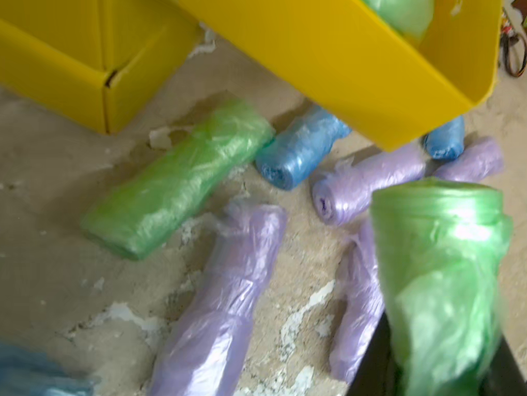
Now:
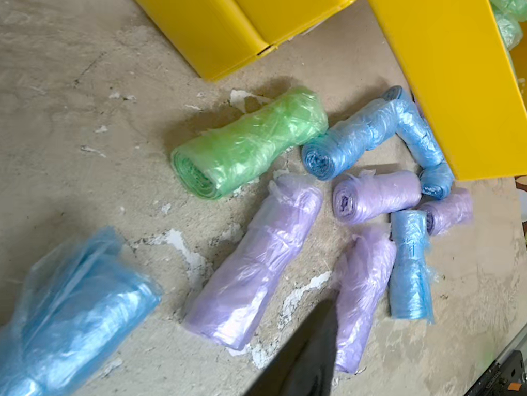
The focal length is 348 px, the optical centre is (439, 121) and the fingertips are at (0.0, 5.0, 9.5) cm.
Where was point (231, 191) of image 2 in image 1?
[165, 243]
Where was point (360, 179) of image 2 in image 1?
[334, 175]
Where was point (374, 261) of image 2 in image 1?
[373, 258]
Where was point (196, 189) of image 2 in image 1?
[125, 254]
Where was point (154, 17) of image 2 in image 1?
[14, 89]
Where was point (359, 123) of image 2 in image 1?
[316, 114]
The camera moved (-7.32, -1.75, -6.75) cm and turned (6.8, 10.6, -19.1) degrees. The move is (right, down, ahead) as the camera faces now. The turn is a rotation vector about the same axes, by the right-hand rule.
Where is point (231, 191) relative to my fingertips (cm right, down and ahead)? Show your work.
In image 1: (165, 243)
Lens distortion: small
With the camera's turn undone = (165, 243) rotated by (-6.8, -10.6, 19.1) degrees = (-14, 186)
Shift in x = -14 − 231 = -245 px
Pixels from centre = -14 − 439 = -453 px
Depth = (focal length × move right − pixels from centre × move ahead) / shift = (348 × (-7.32) − (-453) × (-6.75)) / (-245) = (-2547.36 − 3057.75) / (-245) = -5605.11 / (-245) = 22.9 cm
Right of the camera ≈ -13.7 cm
Down from the camera ≈ 4.4 cm
Offset = (right, down, depth) − fingertips = (-13.7, 4.4, 22.9) − (0.0, 5.0, 9.5) = (-13.7, -0.6, 13.4) cm
If I closed now, would that point be between the fingertips? no
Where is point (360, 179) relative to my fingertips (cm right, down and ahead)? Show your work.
In image 1: (334, 175)
Lens distortion: small
With the camera's turn undone = (334, 175) rotated by (-6.8, -10.6, 19.1) degrees = (236, 171)
Shift in x = 236 − 360 = -124 px
Pixels from centre = 236 − 439 = -203 px
Depth = (focal length × move right − pixels from centre × move ahead) / shift = (348 × (-7.32) − (-203) × (-6.75)) / (-124) = (-2547.36 − 1370.25) / (-124) = -3917.61 / (-124) = 31.6 cm
Right of the camera ≈ -7.2 cm
Down from the camera ≈ 5.0 cm
Offset = (right, down, depth) − fingertips = (-7.2, 5.0, 31.6) − (0.0, 5.0, 9.5) = (-7.2, 0.0, 22.1) cm
If I closed now, would that point be between the fingertips? no
